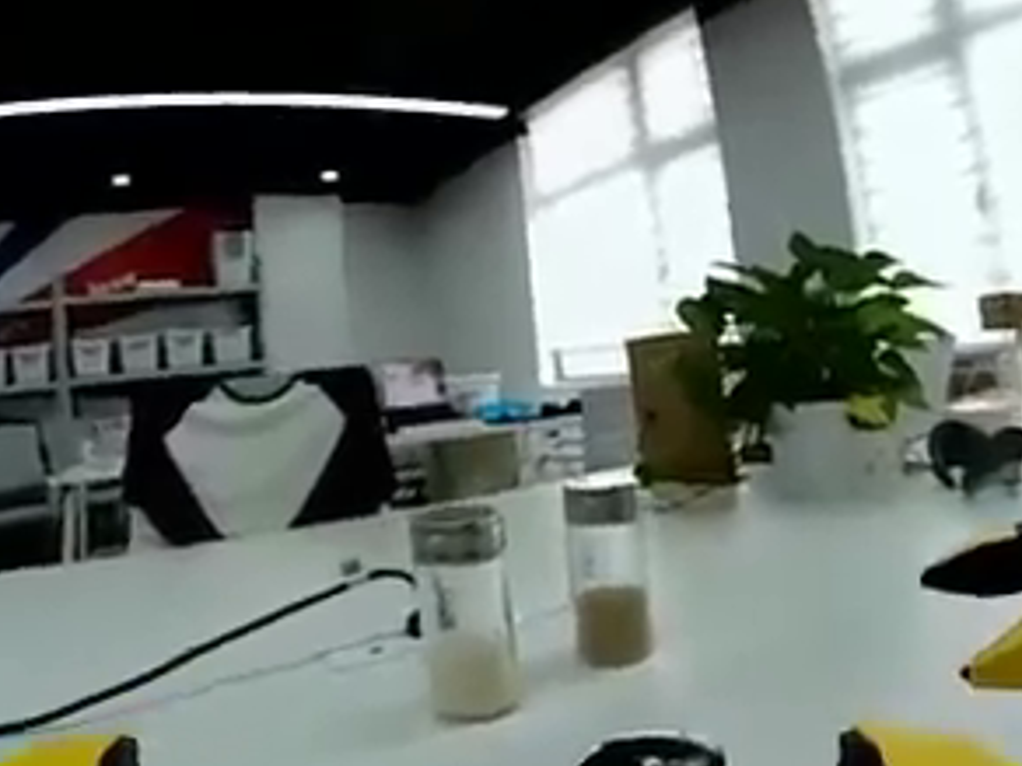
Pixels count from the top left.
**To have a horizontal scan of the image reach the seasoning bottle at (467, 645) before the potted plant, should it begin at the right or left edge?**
Left

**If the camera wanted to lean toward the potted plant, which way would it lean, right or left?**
Right

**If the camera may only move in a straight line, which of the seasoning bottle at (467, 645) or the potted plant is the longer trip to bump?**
The potted plant

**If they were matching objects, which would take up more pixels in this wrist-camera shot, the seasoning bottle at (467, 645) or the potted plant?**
The seasoning bottle

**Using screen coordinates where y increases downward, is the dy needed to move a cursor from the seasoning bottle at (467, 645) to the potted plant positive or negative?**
Negative

